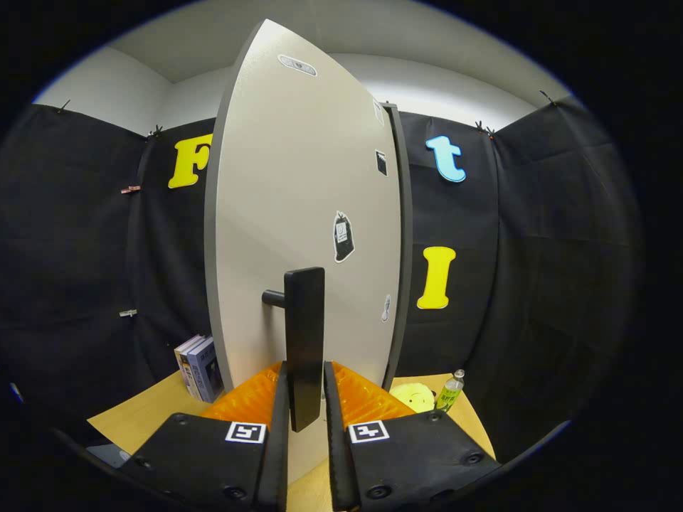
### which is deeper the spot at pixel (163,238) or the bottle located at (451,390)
That would be the spot at pixel (163,238).

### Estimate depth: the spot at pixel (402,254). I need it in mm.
Depth: 416 mm.

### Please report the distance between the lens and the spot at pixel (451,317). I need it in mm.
About 991 mm.

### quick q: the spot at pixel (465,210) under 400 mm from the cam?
no

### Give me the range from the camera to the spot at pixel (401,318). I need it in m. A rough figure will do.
It's 0.42 m away.

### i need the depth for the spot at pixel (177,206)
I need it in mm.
About 855 mm from the camera.

